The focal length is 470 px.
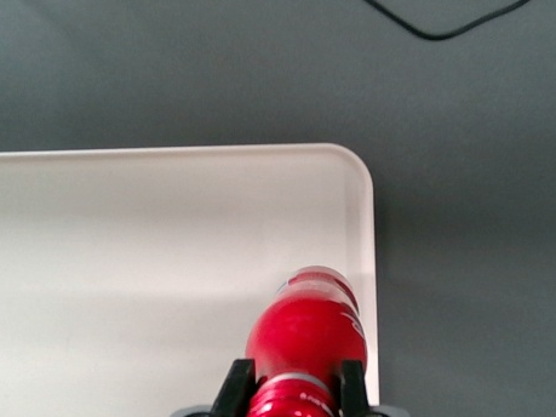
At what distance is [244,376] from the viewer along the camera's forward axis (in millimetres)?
140

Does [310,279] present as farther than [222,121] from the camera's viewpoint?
No

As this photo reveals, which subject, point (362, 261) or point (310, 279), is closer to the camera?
point (310, 279)

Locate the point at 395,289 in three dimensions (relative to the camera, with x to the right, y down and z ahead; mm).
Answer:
(87, 60, 338)

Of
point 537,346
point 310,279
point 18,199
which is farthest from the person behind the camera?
point 18,199

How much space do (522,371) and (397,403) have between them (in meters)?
0.096

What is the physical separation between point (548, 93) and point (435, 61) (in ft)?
0.296

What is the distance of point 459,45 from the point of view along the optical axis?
351 millimetres

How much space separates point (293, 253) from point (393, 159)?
0.103 metres

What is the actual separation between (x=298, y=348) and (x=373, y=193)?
0.209 m

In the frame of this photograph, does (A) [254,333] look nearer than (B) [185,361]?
Yes

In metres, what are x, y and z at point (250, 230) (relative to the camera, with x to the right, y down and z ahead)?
(-0.020, 0.017, 0.351)

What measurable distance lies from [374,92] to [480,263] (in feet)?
0.497

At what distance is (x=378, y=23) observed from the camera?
358 mm

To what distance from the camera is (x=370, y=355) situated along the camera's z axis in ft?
1.094

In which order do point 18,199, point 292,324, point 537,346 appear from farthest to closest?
point 18,199 → point 537,346 → point 292,324

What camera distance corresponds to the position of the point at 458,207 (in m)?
0.340

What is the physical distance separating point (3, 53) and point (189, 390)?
293 millimetres

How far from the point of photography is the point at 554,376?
0.322 metres

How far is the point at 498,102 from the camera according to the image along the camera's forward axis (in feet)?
1.131

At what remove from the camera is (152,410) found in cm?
34.5

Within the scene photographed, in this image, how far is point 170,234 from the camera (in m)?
0.356

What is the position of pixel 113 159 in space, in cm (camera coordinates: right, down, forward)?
(-12.3, -3.7, 36.4)
